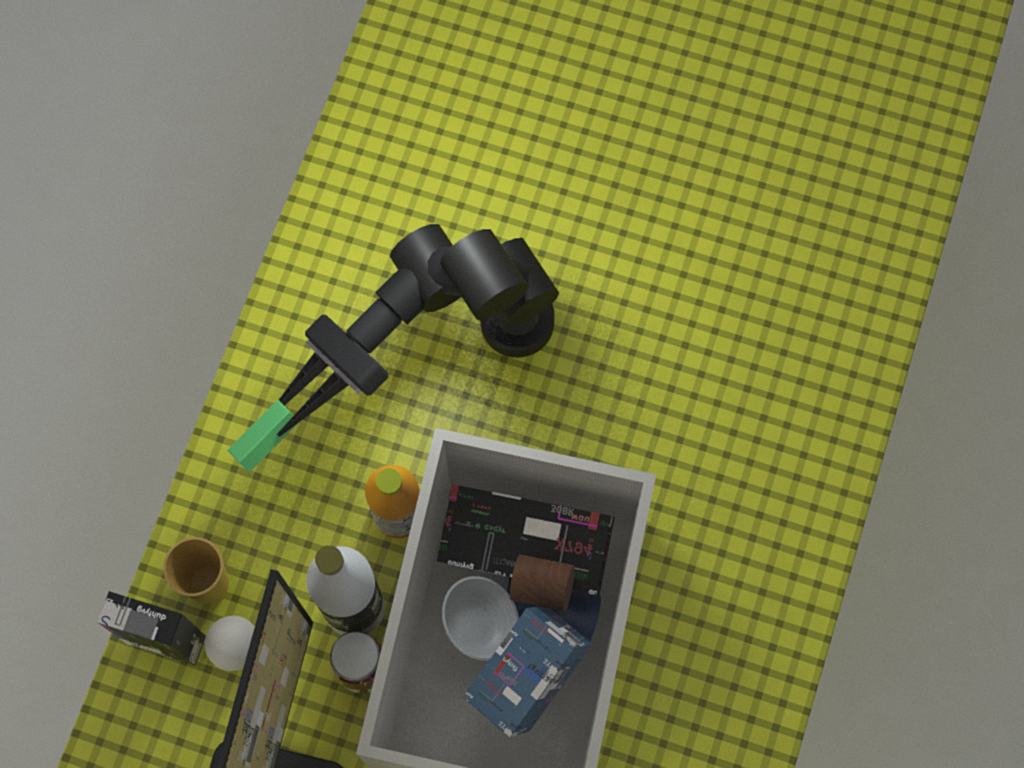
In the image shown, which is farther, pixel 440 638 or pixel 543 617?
pixel 440 638

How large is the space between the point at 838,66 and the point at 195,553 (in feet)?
3.55

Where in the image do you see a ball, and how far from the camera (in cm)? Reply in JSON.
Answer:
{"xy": [229, 642], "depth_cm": 214.5}

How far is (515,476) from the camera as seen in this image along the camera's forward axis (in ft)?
7.04

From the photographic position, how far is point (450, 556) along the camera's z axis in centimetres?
211.4

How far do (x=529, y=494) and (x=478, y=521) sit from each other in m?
0.12

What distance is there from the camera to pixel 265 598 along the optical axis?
1.82 meters

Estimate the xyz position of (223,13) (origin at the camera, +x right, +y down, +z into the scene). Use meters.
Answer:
(-0.536, -0.688, 3.313)

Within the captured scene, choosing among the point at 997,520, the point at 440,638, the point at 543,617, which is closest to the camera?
the point at 543,617

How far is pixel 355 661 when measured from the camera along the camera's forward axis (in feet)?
6.87

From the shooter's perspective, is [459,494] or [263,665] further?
[459,494]

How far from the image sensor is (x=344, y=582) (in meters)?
2.00

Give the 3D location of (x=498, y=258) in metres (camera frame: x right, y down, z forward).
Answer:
(-0.016, -0.145, 2.066)

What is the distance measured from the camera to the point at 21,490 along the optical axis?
119.98 inches

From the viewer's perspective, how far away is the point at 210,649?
215.4 centimetres

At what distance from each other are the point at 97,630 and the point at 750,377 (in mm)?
1274

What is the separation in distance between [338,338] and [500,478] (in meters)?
0.26

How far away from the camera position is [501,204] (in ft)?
7.81
